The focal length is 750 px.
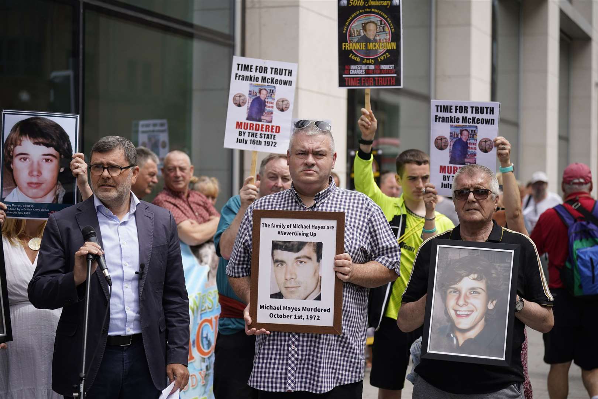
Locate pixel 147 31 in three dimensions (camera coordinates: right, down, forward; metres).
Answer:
(-1.75, -1.94, 8.66)

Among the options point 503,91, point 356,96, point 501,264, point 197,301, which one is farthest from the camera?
point 503,91

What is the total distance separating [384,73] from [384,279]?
2082mm

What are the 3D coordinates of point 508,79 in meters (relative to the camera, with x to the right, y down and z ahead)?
(5.61, -3.22, 20.14)

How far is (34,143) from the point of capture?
4574 mm

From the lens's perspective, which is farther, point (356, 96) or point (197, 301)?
point (356, 96)

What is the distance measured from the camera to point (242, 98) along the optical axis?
546 cm

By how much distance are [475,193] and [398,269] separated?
541 millimetres

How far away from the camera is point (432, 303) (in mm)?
3613

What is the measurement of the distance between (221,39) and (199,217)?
12.1 ft

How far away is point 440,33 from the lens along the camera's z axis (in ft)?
51.2

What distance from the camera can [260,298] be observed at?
3609 millimetres

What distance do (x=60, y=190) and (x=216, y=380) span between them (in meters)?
1.63

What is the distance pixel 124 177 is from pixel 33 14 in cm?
413

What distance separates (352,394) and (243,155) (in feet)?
20.7

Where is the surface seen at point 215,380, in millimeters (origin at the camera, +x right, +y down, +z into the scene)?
(-571, 1228, 5102)

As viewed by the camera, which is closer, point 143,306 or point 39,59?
point 143,306

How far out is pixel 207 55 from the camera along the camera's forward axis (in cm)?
962

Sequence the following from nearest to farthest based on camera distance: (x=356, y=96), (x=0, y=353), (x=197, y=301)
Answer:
(x=0, y=353)
(x=197, y=301)
(x=356, y=96)

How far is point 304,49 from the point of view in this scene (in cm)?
952

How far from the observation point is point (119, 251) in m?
3.89

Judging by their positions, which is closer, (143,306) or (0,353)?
(143,306)

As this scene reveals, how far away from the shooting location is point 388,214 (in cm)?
550
